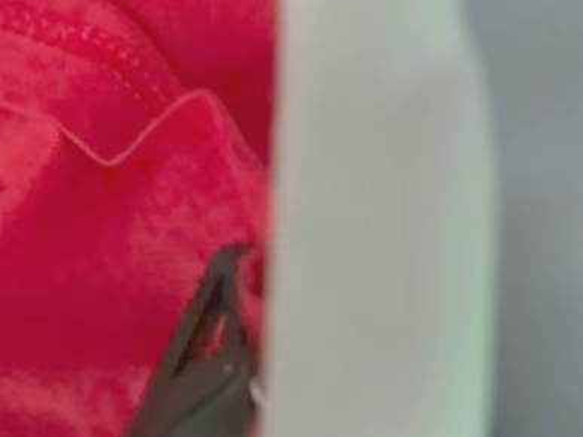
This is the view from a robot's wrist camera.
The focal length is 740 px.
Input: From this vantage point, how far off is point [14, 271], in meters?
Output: Approx. 0.16 meters.
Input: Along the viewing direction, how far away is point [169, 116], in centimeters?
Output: Approx. 15 centimeters.
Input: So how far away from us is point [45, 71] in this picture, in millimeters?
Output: Approx. 145 millimeters.
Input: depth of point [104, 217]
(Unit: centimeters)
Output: Approx. 16 centimeters.
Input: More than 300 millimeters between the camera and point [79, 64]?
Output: No.
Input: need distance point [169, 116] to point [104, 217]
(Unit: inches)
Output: Approx. 1 inch.
